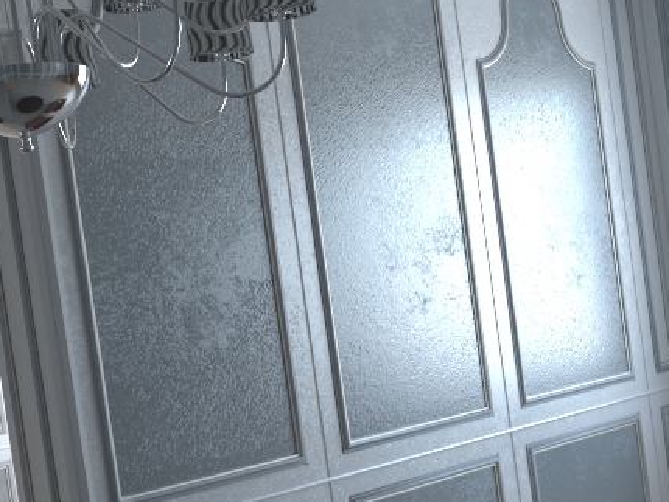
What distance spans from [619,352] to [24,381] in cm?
292

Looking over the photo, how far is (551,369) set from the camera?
5.81 m

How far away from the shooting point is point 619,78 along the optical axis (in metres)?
6.37

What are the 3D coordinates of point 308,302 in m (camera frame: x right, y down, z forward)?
(-0.09, 0.18, 4.91)

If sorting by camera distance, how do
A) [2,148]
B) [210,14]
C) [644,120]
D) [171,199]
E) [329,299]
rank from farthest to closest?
[644,120] → [329,299] → [171,199] → [2,148] → [210,14]

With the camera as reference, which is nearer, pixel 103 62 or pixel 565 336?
pixel 103 62

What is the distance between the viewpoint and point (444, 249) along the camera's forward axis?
542cm

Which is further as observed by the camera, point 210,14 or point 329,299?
point 329,299

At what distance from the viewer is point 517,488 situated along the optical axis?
18.3 ft

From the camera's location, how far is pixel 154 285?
446 centimetres

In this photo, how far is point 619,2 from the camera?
644 cm

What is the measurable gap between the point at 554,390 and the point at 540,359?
0.15m

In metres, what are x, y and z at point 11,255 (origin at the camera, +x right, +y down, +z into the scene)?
(-0.99, 0.02, 4.28)

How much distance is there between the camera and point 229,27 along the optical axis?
2.49m

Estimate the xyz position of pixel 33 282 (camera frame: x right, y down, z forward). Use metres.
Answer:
(-0.91, 0.10, 4.21)

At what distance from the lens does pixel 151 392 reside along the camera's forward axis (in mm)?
4399

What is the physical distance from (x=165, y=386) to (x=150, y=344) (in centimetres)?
15

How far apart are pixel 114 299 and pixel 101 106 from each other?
2.00ft

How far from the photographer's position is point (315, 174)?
5.00 m

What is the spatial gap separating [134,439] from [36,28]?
2.36m

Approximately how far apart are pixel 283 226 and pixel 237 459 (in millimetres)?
841

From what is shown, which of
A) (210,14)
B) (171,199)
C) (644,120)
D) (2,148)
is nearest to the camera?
(210,14)

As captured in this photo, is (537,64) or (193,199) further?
(537,64)
